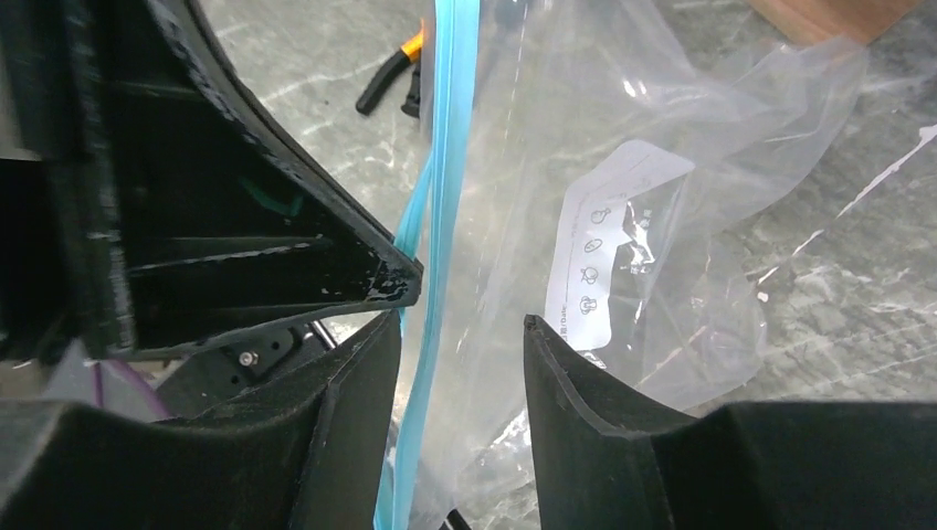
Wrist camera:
Along where the gripper points, the separation between its tips and the white label is 198 millimeters.
The lateral move that lines the hand up with the white label is 124 millimeters to the right.
